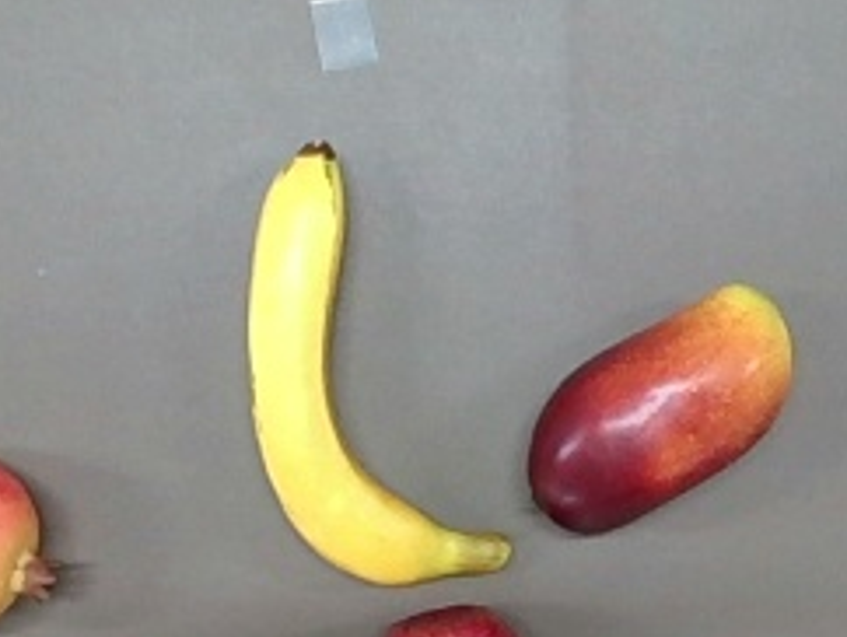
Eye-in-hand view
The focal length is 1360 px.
Query: If a pointer moved straight across the picture from right to left, would it pass the mango before the banana?
Options: yes | no
Result: yes
Query: After turning the image 90 degrees clockwise, is the banana above or below the mango?
Options: below | above
Result: above
